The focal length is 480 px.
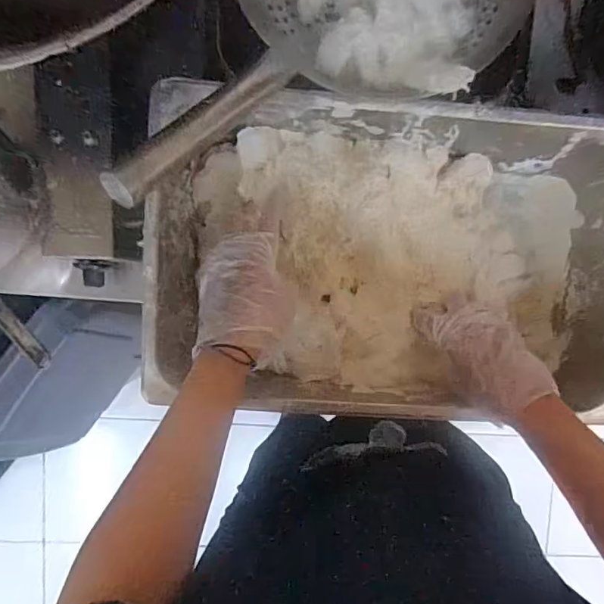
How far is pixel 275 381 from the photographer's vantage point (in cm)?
57.4

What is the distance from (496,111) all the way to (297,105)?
0.206 metres

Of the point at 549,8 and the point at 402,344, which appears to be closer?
the point at 402,344

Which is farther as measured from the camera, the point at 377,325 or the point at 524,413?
the point at 377,325

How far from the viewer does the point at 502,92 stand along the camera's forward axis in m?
0.509

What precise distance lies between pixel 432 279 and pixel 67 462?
1.459 meters

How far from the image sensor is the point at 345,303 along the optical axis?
23.17 inches

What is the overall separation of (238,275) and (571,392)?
1.432 ft

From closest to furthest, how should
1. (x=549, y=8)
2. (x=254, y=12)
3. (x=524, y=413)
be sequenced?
(x=524, y=413)
(x=254, y=12)
(x=549, y=8)

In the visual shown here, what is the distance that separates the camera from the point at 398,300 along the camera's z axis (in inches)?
23.10

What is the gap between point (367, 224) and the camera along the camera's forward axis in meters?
0.572

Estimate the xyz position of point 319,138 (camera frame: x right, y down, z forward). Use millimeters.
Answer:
(23, -184, 574)

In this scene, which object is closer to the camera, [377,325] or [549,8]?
[377,325]

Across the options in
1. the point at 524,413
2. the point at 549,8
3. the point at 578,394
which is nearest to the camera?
the point at 524,413

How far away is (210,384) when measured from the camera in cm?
44.2

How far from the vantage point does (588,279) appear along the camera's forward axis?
1.865 feet

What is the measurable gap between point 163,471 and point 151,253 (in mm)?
222

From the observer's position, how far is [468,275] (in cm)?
59.5

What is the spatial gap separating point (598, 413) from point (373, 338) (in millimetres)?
270

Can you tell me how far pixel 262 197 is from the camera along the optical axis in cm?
56.1

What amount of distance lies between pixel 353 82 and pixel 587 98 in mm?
340

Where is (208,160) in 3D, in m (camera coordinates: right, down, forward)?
(-0.107, -0.163, 0.603)

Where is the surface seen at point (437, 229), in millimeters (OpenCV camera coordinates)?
(168, -87, 589)
